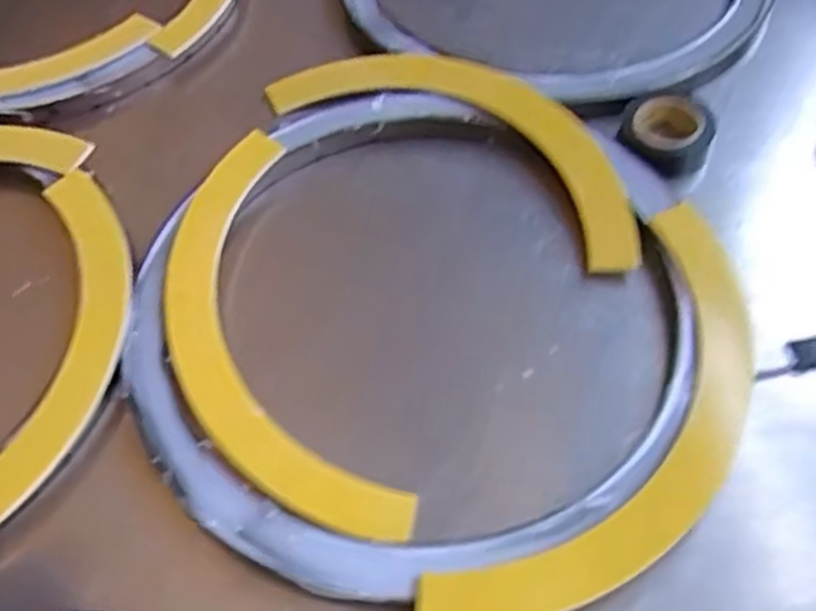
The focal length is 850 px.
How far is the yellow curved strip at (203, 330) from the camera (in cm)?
47.7
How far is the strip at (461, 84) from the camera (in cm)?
56.1
